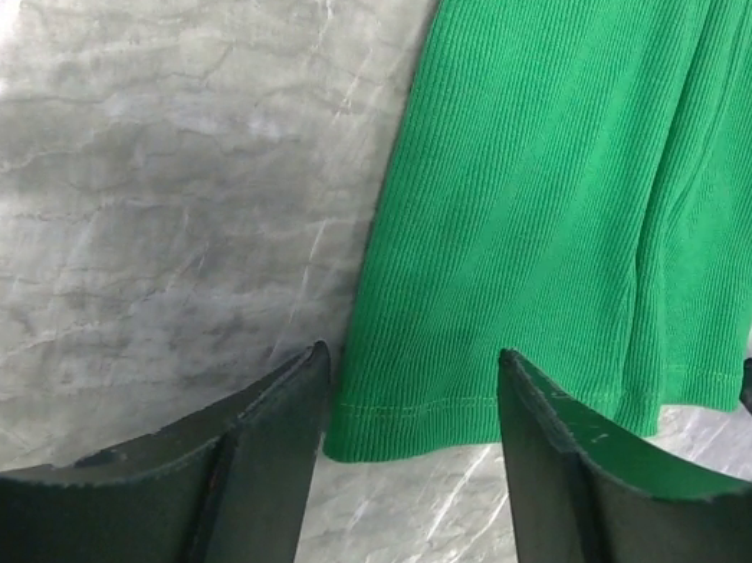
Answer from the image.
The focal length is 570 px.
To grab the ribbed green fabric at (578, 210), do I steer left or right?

right

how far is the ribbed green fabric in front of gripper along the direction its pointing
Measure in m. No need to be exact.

0.05

